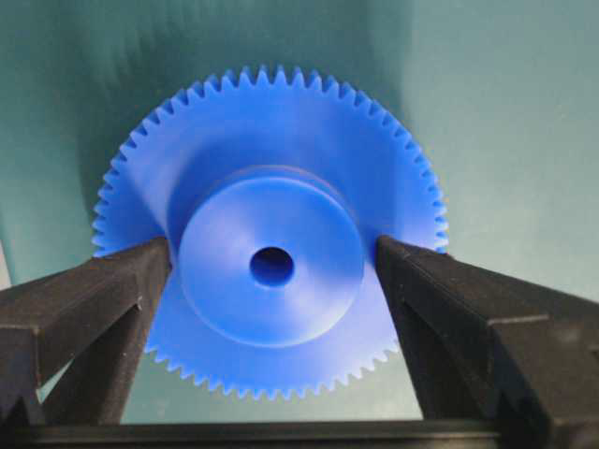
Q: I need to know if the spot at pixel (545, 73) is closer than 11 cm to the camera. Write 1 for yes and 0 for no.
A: 0
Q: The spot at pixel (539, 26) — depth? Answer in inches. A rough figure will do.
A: 7 in
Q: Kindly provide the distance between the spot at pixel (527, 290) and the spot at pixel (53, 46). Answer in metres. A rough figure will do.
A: 0.14 m
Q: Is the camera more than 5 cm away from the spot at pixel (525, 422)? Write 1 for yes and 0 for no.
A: 1
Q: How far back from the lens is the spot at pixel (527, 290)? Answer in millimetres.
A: 111 mm
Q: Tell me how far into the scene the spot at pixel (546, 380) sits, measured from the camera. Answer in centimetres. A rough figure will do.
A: 8 cm
